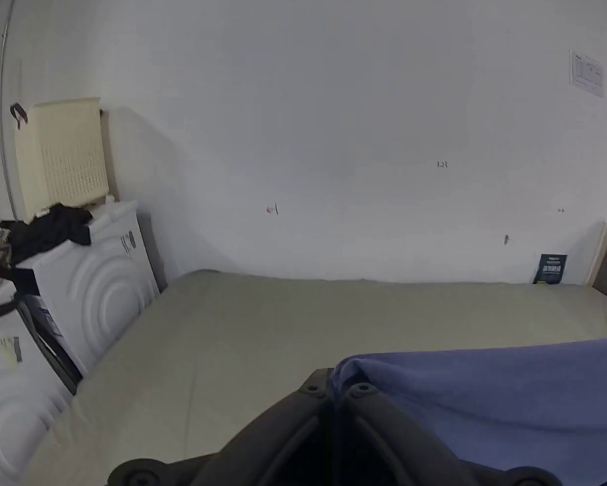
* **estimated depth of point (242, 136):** 103 cm
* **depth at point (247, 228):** 117 cm
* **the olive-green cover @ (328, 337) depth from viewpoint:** 79 cm
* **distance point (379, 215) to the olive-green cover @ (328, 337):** 51 cm
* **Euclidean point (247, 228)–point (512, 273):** 120 cm
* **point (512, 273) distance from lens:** 100 cm
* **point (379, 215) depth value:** 104 cm
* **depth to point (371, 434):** 7 cm
